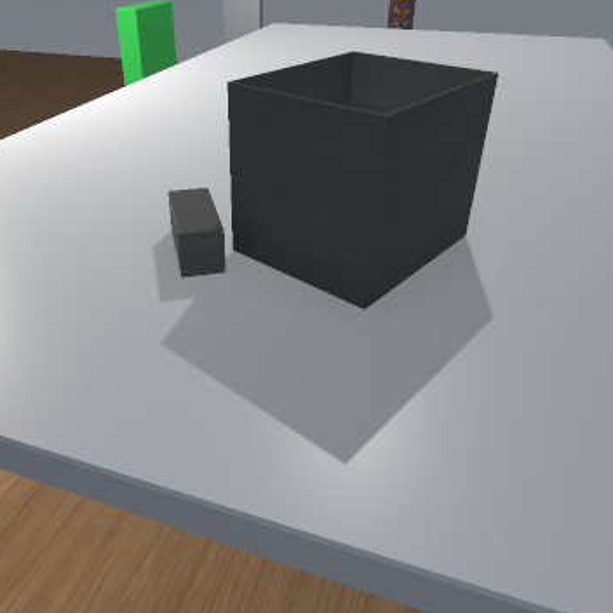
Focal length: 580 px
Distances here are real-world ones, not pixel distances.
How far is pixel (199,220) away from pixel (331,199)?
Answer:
11.7 cm
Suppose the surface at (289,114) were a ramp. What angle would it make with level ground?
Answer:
90°
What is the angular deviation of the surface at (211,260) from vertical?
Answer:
0°
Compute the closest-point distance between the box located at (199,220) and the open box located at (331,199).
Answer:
1.3 cm
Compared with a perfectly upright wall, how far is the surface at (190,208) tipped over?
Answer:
90°
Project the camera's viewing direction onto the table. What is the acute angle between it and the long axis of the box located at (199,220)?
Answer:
18°
